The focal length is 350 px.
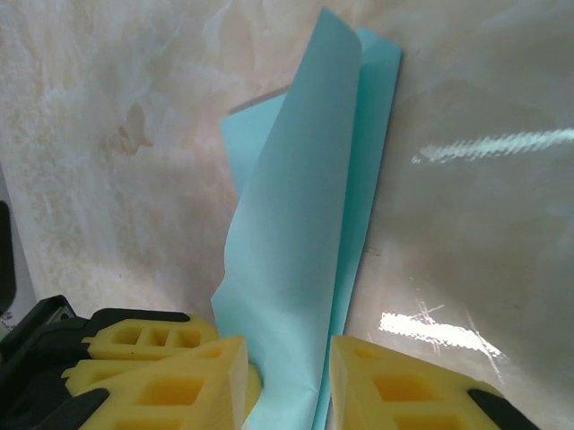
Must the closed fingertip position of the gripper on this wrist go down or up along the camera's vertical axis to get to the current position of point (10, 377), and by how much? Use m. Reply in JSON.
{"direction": "down", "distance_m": 0.020}

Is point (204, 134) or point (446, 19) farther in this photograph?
point (204, 134)

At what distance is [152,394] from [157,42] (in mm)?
167

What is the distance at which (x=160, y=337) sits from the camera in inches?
5.73

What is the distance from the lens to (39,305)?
159 mm

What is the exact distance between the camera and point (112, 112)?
8.97 inches

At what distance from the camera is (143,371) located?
7.1 centimetres

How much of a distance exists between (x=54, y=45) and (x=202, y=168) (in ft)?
0.691

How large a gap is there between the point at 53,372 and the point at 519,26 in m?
0.174

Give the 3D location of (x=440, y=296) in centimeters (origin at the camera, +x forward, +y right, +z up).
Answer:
(10.1, 4.4, -2.3)

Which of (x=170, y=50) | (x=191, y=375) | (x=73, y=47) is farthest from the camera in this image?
(x=73, y=47)

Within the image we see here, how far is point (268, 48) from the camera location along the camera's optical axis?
12.7cm

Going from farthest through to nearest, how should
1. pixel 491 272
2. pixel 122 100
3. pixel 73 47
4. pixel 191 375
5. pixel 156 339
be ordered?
pixel 73 47, pixel 122 100, pixel 156 339, pixel 491 272, pixel 191 375

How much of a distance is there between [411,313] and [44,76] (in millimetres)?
359

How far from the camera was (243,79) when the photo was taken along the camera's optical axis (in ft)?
0.454

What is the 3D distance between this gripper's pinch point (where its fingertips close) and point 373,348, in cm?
2.4

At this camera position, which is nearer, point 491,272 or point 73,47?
point 491,272

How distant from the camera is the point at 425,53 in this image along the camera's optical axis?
0.297 feet

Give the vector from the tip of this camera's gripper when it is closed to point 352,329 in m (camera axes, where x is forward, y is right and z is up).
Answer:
(0.033, 0.023, -0.004)

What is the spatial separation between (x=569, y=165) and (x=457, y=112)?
2.7 centimetres

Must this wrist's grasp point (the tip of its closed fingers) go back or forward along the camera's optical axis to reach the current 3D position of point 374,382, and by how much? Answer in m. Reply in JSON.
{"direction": "back", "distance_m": 0.025}

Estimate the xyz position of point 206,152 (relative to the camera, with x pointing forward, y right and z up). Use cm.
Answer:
(16.5, -3.8, 3.1)

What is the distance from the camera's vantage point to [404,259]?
10.7 cm

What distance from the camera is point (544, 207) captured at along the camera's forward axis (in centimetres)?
8.0

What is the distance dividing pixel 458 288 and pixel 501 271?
0.48 inches

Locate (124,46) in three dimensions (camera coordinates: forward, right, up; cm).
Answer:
(19.9, -9.3, 9.9)

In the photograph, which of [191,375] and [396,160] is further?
[396,160]
